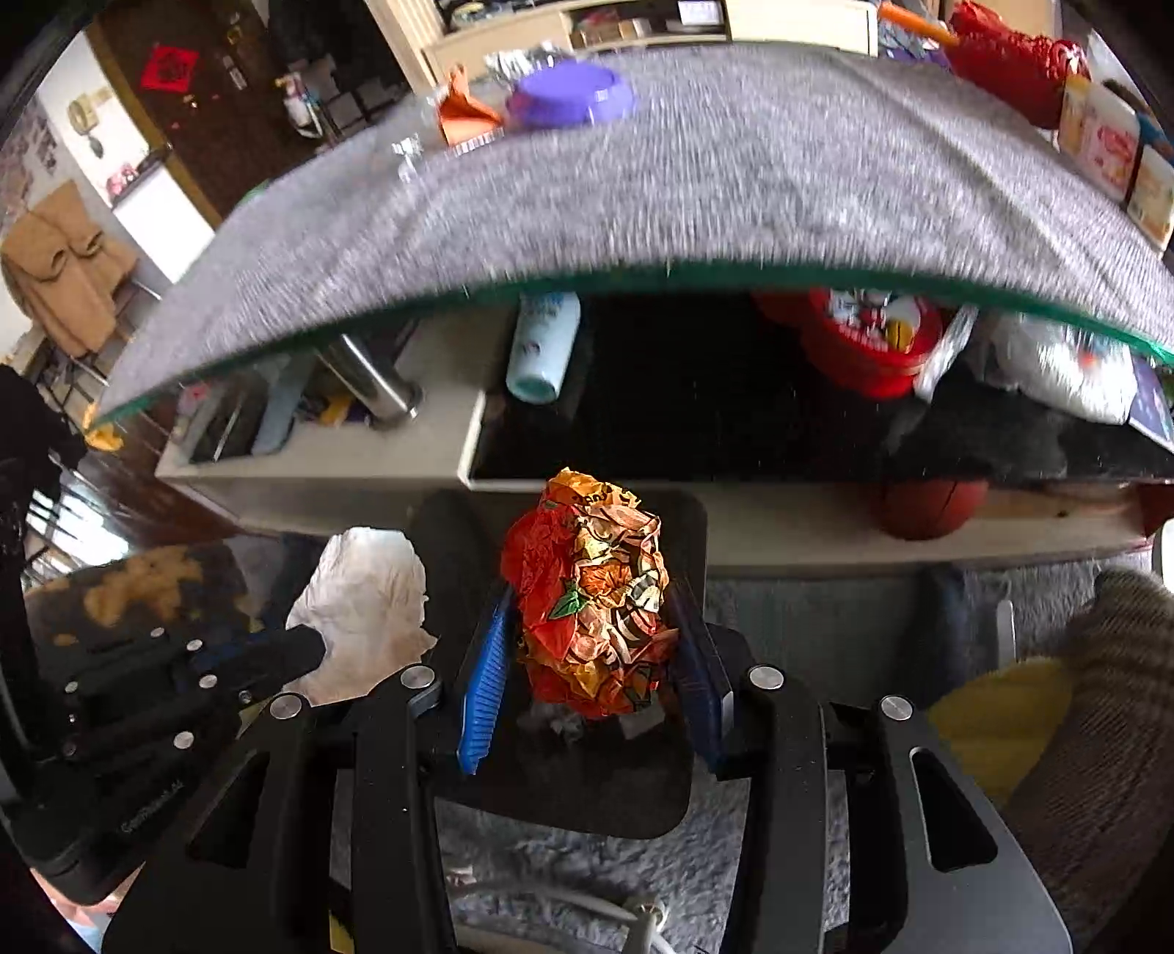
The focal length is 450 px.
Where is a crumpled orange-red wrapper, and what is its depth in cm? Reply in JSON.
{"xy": [591, 588], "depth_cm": 10.2}
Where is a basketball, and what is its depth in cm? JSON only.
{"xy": [929, 507], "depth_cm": 27.7}
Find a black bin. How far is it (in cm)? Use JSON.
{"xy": [573, 786], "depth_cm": 19.4}
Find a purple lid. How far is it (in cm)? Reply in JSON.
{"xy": [573, 96], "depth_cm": 17.3}
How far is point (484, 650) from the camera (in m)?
0.090
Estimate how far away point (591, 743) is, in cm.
20.4
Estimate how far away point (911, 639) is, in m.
0.352
